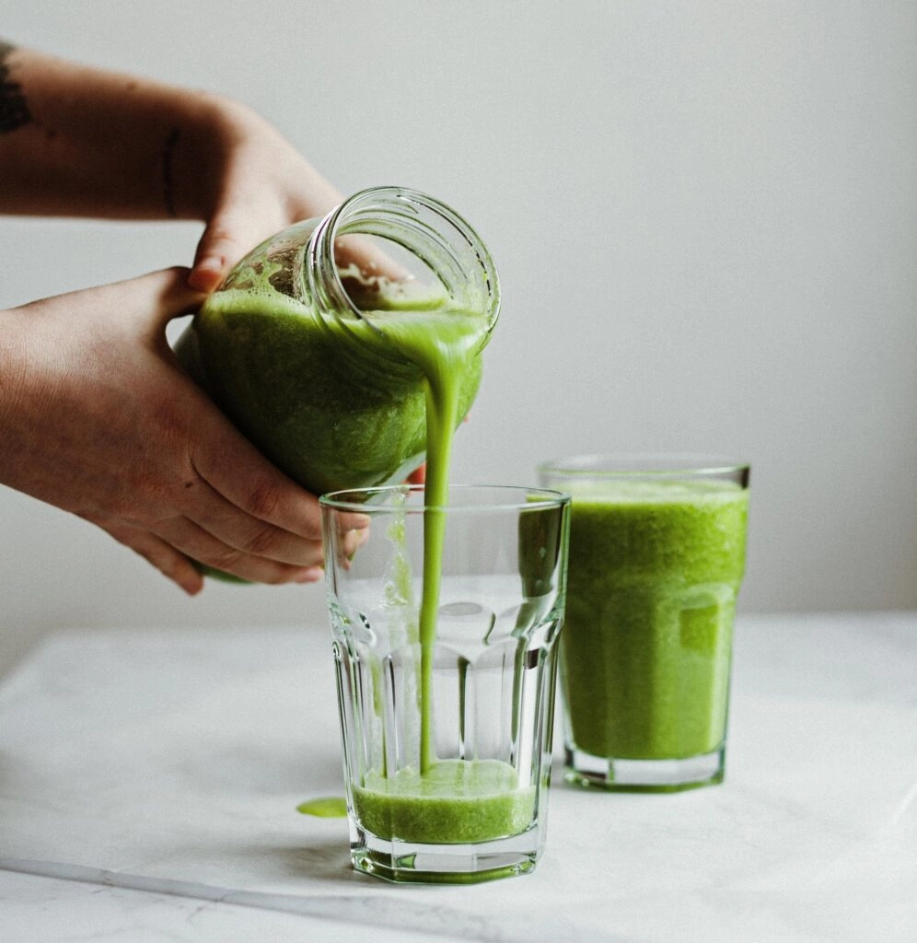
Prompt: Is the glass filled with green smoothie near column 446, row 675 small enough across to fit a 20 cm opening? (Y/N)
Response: Y

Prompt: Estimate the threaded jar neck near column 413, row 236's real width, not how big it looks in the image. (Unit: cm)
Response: approximately 6.9 cm

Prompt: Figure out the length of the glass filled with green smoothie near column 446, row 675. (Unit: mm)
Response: approximately 137 mm

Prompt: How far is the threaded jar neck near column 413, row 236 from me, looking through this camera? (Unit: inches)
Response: approximately 27.5 in

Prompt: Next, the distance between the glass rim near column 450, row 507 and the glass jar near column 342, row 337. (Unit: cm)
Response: approximately 7.2 cm

